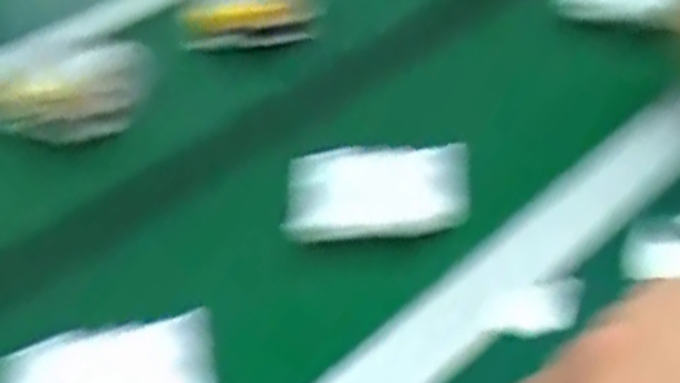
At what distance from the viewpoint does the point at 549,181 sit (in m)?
1.103

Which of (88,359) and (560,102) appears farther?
(560,102)

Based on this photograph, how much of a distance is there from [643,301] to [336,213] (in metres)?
0.211

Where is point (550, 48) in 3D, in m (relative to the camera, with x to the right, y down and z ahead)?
(0.203, -0.138, 0.935)

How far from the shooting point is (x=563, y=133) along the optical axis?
3.409ft

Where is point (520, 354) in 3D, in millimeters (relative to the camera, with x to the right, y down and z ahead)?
(88, 80, 476)

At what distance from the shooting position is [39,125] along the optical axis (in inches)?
25.65

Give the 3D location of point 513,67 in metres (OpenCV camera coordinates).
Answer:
(0.176, -0.126, 0.983)

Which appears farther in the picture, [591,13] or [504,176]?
[504,176]

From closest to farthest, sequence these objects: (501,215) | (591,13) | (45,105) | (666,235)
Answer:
(666,235) → (45,105) → (591,13) → (501,215)

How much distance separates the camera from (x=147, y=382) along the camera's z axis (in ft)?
1.526

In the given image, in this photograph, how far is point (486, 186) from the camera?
114.9 centimetres

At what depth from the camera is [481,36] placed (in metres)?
0.967

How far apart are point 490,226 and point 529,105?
204mm

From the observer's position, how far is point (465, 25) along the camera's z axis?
0.966 meters

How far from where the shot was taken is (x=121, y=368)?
466 mm

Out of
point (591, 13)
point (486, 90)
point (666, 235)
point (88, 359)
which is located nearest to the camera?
point (88, 359)

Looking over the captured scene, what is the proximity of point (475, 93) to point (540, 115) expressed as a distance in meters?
0.073

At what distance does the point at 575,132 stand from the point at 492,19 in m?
0.172

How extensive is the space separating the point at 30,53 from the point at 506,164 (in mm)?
588

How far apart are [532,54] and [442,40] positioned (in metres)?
0.097

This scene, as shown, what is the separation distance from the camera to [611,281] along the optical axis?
0.489 meters
